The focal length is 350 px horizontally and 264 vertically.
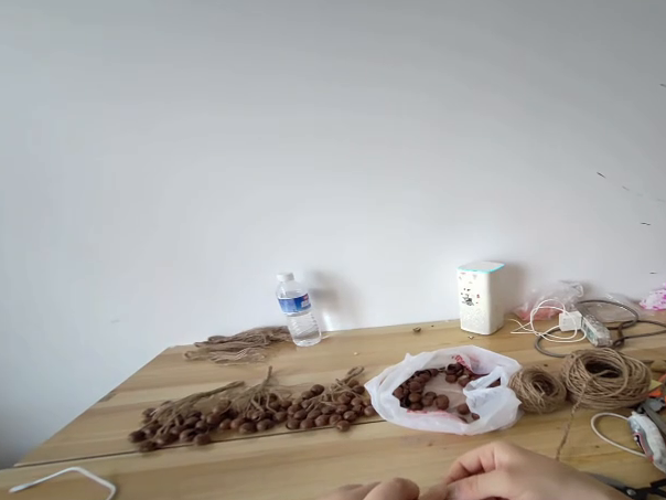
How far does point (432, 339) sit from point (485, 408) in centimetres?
35.1

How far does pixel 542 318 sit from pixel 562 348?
15.1cm

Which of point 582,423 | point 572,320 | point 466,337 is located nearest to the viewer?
point 582,423

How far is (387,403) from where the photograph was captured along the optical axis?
46.4cm

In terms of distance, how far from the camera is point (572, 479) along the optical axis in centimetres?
18.2

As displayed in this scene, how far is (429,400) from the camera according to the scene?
517mm

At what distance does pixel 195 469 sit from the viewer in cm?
51.1

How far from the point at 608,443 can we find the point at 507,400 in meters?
0.158

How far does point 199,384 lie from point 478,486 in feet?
2.263

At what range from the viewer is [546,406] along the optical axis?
1.333 feet

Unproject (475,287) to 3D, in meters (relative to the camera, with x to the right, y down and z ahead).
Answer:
(0.303, 0.098, 0.721)

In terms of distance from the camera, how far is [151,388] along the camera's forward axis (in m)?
0.804

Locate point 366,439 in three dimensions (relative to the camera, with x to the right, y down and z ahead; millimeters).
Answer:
(38, 374, 481)

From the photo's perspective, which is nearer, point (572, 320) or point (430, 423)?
point (430, 423)

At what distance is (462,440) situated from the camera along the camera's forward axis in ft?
1.380

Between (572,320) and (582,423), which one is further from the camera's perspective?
(572,320)

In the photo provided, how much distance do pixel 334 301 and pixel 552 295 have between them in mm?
545

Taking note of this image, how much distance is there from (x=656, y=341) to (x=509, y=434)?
0.495 metres

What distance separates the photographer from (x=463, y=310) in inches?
30.08

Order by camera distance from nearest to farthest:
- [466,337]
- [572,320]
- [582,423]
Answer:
[582,423], [572,320], [466,337]

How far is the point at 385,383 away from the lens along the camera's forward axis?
49.2cm

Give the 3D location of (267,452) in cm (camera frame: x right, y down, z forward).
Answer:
(-10.3, 39.4, 50.8)
